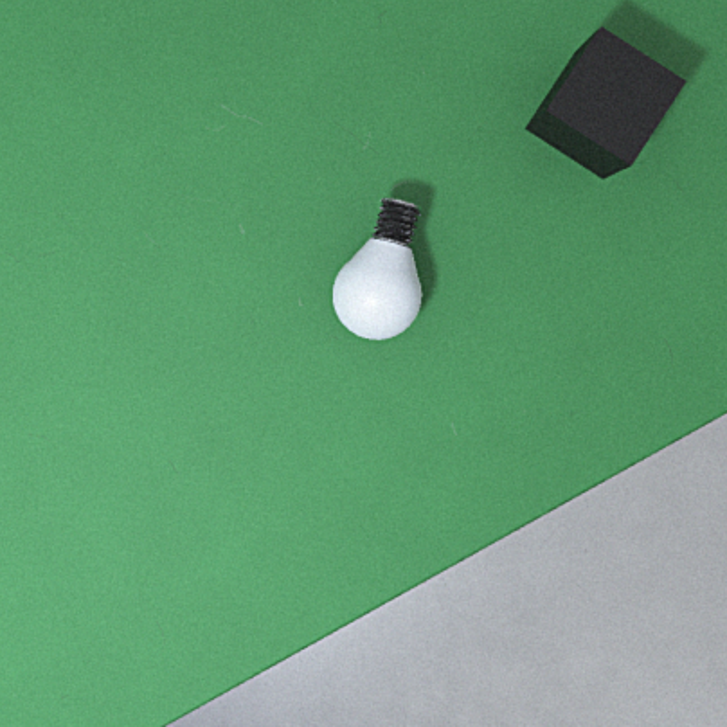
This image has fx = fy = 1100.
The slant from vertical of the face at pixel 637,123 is 90°.
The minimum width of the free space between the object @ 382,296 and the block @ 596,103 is 8.6 cm.
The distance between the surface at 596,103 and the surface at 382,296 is 16.5 cm.
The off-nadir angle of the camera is 4°.
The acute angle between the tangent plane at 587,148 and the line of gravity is 1°.
